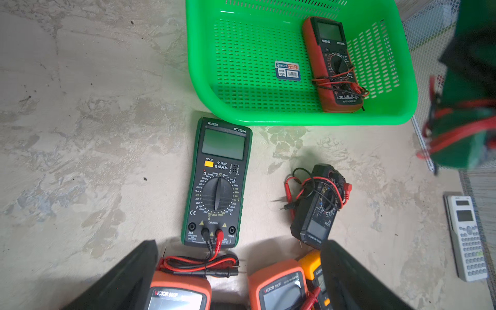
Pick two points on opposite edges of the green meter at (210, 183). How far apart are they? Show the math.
Real span ≈ 7.6 cm
Opposite edges: (190, 180), (243, 188)
Apparent span = √((243 − 190)² + (188 − 180)²) = 54 px
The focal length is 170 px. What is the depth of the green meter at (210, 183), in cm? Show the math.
Distance from the camera = focal length × real span / apparent span = 170 × 7.6 / 54 = 23.9 cm
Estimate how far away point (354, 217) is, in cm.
32.9
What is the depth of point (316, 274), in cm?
24.7
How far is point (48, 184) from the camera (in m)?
0.21
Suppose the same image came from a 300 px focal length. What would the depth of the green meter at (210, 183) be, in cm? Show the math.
Distance from the camera = focal length × real span / apparent span = 300 × 7.6 / 54 = 42.2 cm
